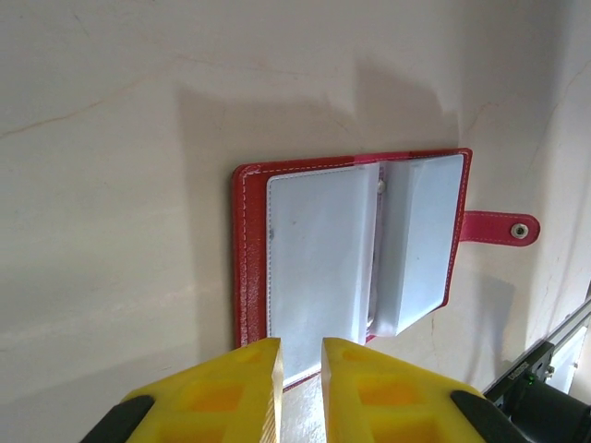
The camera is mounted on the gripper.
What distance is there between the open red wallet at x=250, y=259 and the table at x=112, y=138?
Somewhere around 6.0 cm.
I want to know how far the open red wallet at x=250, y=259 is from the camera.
Around 13.2 cm.
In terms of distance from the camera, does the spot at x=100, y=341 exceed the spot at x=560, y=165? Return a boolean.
false
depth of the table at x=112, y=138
Depth: 10.1 cm.
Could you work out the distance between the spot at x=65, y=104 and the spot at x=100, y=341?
About 7.0 cm, straight-line.
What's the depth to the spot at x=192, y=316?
Its depth is about 13.0 cm.
